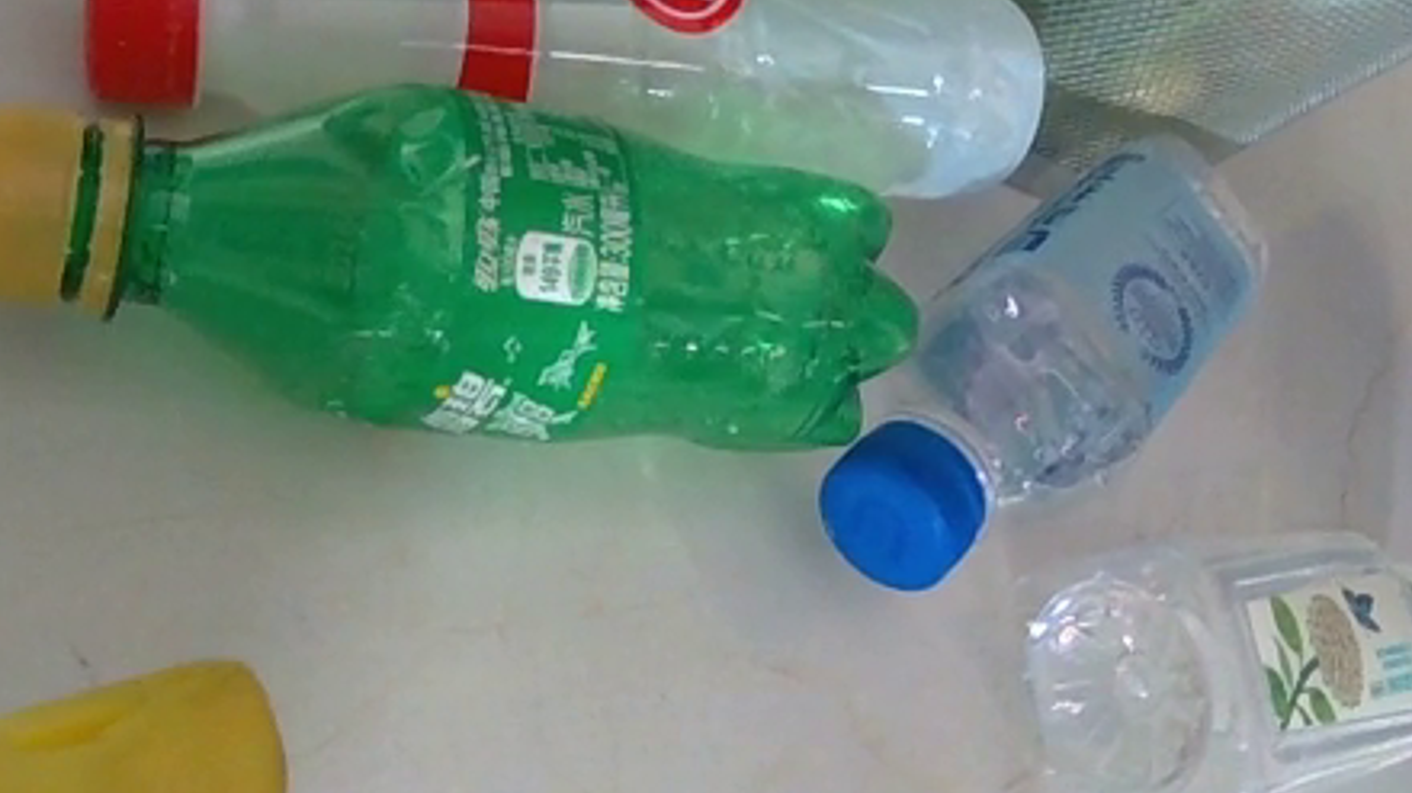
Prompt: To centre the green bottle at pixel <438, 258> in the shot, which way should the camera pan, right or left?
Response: left

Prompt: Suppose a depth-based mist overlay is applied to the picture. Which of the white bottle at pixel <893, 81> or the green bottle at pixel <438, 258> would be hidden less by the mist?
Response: the green bottle

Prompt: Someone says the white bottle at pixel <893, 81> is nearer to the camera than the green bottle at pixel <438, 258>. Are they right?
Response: no

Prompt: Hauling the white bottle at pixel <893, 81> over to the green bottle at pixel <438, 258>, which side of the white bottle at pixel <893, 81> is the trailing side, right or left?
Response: right

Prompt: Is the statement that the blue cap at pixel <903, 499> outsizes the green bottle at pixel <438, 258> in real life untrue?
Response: yes

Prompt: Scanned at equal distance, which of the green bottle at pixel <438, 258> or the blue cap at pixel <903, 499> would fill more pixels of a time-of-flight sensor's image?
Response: the green bottle

